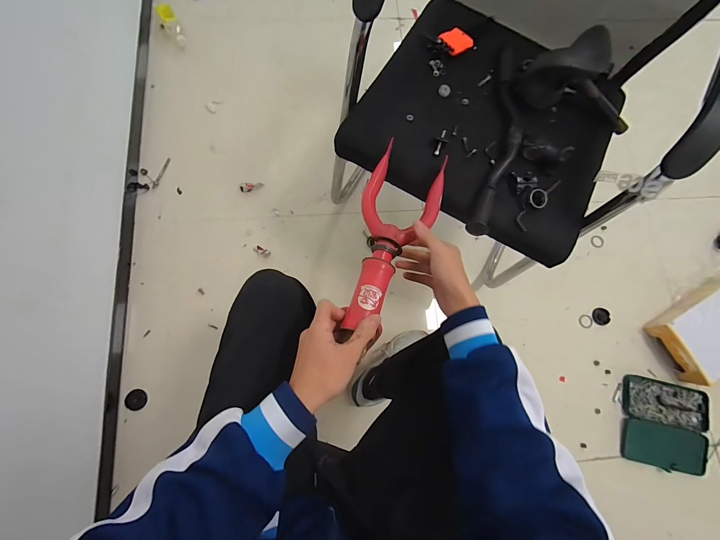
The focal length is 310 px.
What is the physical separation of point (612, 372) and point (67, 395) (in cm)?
146.1

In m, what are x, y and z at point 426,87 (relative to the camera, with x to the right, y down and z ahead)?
(0.128, -0.350, 0.600)

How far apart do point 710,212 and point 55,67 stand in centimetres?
198.8

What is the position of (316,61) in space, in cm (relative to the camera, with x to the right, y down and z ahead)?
(-15.6, -74.5, 111.9)

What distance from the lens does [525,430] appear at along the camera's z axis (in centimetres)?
31.8

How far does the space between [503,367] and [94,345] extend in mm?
921

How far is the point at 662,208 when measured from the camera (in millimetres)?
1073

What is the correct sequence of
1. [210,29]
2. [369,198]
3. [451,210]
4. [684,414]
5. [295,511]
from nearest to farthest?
[295,511] < [369,198] < [451,210] < [684,414] < [210,29]

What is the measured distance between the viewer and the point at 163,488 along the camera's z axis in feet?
0.945

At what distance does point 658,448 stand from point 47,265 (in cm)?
162.1

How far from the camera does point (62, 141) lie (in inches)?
28.87

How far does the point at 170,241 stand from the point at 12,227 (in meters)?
0.415

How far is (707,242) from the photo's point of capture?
1.039 metres

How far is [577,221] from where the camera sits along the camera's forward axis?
569mm

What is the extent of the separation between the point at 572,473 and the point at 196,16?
61.69 inches

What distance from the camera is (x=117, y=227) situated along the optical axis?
0.893m

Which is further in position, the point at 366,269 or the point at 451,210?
the point at 451,210

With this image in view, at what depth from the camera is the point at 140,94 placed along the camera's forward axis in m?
1.028

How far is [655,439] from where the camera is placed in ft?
3.015

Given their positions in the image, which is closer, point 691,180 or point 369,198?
point 369,198

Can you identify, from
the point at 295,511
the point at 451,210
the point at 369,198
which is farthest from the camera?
the point at 451,210

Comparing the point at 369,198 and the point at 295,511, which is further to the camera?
the point at 369,198

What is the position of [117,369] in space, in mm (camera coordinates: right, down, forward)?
(-669, 274, 862)
